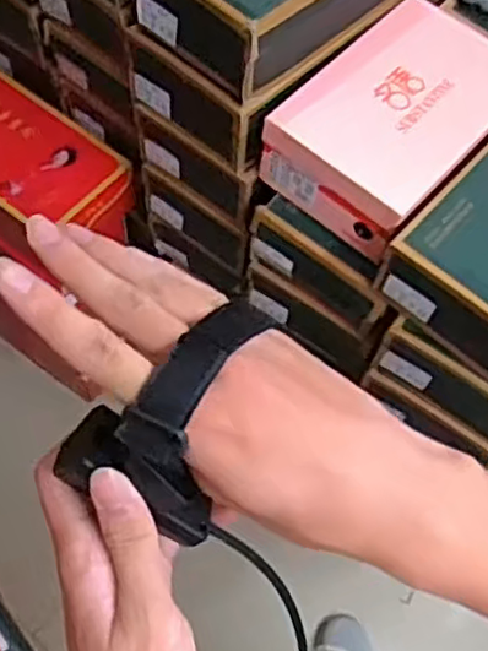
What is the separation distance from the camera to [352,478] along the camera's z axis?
1.022 feet

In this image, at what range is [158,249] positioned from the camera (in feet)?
4.307

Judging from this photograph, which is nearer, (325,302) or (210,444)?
(210,444)

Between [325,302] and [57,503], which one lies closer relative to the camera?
[57,503]

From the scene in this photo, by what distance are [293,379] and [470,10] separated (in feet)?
2.752

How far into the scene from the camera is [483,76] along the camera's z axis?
3.103 ft

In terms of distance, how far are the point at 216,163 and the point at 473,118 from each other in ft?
1.022

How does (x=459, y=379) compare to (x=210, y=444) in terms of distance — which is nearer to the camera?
(x=210, y=444)

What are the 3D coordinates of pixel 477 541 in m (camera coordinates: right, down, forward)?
(0.091, 0.084, 0.318)

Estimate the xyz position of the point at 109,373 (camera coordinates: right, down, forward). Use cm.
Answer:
(-5.1, 1.8, 30.7)

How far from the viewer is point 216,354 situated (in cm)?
31.3

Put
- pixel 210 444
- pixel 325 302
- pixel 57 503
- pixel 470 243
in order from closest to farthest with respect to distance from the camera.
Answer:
pixel 210 444
pixel 57 503
pixel 470 243
pixel 325 302

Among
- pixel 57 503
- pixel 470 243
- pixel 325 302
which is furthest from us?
pixel 325 302

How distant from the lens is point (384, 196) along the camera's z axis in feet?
2.785

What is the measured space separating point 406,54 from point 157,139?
1.094 ft

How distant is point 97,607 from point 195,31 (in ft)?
2.300

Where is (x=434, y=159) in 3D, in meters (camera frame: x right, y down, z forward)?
(0.207, -0.180, 0.874)

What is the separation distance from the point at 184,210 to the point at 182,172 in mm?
84

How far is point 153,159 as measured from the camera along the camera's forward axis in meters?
1.097

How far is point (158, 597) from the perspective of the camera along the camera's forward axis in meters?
0.318

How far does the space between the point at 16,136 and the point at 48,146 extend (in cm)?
5.7

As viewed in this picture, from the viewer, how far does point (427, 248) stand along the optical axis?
82.1 centimetres

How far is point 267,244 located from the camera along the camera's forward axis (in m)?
1.016
